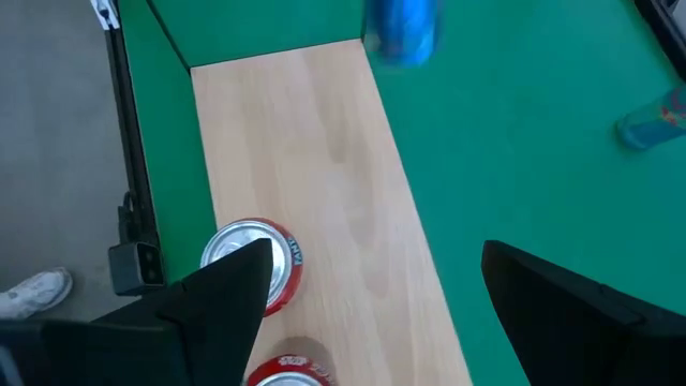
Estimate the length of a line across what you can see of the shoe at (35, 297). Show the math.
Physical size ≈ 9.9 cm
Endpoints: (26, 279), (42, 310)
Size in the image = √((42 - 26)² + (310 - 279)²) = 35 px
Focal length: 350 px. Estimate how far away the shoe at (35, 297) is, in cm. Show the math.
Depth = focal length · physical size / size in the image = 350 · 9.9 / 35 = 99.0 cm
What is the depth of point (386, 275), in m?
0.34
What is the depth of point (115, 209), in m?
1.12
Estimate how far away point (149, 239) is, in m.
0.36
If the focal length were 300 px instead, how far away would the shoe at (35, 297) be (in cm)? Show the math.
Depth = focal length · physical size / size in the image = 300 · 9.9 / 35 = 84.9 cm
